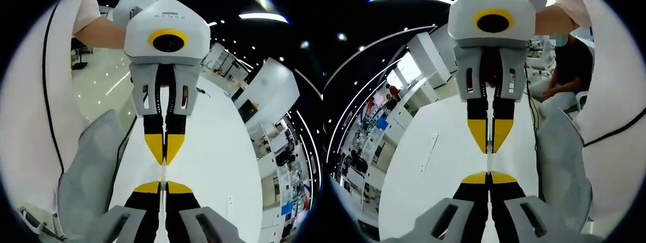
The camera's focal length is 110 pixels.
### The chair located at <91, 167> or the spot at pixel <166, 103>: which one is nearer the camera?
the chair located at <91, 167>

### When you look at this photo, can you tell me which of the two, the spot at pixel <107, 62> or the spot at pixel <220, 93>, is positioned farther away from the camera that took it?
the spot at pixel <107, 62>

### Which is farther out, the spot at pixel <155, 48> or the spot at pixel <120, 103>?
the spot at pixel <120, 103>

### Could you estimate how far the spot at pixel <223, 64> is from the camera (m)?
4.77m

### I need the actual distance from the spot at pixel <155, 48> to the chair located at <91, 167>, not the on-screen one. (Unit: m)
0.34m

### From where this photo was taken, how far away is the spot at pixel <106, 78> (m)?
2.26m

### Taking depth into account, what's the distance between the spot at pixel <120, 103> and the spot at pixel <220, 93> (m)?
1.81m

